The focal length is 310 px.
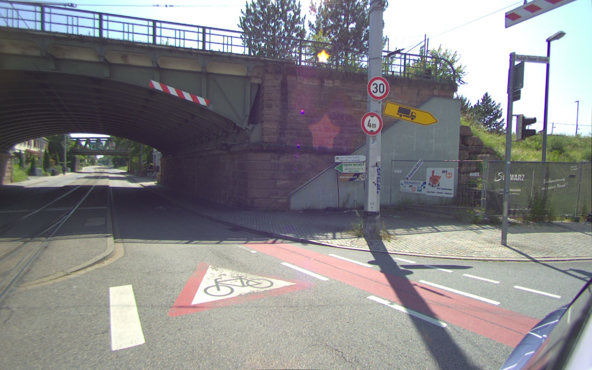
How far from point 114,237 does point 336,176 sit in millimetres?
8437

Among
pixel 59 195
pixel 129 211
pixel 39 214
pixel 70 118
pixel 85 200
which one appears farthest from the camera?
pixel 70 118

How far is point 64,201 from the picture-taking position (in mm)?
14075

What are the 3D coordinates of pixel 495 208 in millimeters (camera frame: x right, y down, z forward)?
(6672, 852, 10049)

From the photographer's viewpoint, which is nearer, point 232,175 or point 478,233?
point 478,233

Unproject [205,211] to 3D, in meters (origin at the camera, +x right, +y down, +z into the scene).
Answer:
(-3.46, 1.16, 12.29)

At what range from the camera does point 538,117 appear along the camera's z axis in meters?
7.03

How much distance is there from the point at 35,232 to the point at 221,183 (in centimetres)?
866

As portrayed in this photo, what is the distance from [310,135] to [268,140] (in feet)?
5.88

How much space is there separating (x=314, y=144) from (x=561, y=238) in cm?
811

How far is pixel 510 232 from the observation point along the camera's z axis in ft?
27.6

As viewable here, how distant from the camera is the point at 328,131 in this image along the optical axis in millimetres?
12815

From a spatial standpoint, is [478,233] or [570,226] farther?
[570,226]

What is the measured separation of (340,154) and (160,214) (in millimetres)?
7530

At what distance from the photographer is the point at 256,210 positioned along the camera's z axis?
40.0 ft

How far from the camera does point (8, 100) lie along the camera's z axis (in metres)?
15.7

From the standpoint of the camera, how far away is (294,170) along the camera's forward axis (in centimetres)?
1252

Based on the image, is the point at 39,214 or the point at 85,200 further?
the point at 85,200

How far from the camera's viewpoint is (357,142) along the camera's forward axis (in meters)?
13.1

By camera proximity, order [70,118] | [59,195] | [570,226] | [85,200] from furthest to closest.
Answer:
[70,118], [59,195], [85,200], [570,226]

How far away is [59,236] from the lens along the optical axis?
22.1 feet

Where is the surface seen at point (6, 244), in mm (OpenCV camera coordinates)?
(-5554, 1173, 5944)

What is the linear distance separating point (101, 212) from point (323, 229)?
7.75 meters
